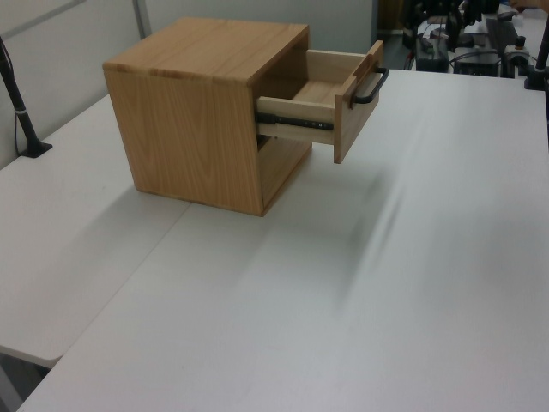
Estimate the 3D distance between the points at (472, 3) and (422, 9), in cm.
9.0
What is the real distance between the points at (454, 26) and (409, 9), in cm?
11.8
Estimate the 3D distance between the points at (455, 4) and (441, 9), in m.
0.03
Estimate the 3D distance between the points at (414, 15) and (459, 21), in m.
0.09
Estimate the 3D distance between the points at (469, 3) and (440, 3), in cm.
6.7
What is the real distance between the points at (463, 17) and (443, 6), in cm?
7.1
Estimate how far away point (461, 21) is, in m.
0.99
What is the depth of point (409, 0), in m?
0.94
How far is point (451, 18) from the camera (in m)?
0.99
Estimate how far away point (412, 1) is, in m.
0.94
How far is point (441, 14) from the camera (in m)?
0.97
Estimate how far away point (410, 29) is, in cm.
97.8
